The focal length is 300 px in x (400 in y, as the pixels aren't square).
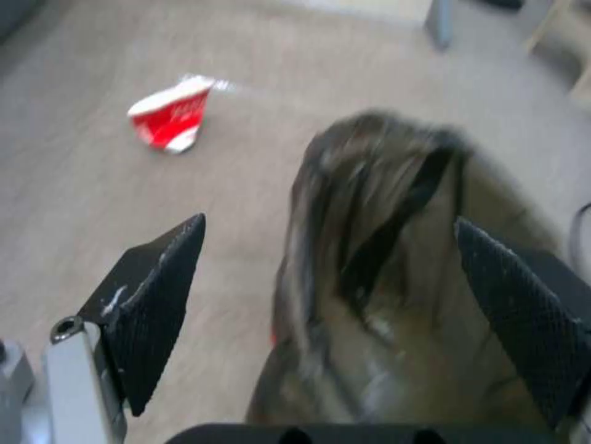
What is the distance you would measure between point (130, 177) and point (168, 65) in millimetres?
293

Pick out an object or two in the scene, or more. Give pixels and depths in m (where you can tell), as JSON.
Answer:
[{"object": "trash can", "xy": [394, 277]}, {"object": "red cup", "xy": [170, 113], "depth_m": 0.561}]

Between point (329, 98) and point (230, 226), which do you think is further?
point (329, 98)

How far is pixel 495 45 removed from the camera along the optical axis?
1.160 metres

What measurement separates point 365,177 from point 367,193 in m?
0.021

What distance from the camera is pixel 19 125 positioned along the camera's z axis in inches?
21.54

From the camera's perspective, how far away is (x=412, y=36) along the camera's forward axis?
106.9 cm

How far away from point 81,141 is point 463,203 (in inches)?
24.65

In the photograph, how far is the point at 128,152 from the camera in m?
0.564

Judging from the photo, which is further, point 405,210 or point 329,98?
point 329,98

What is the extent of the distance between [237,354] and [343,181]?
243 mm

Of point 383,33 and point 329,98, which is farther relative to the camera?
point 383,33

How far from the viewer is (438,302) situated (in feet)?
1.200

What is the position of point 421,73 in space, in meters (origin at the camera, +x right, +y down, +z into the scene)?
(0.390, -0.350, 0.929)

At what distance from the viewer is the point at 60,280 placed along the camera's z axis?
0.421 m

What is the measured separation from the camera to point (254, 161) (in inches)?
24.19

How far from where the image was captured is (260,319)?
44.7cm

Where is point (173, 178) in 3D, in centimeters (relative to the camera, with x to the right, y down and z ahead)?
(-22.2, -6.4, 55.3)
